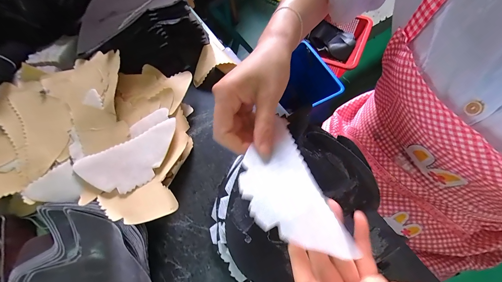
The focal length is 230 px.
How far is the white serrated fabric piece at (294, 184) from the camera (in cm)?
19.7
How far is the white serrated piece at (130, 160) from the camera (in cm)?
30.6
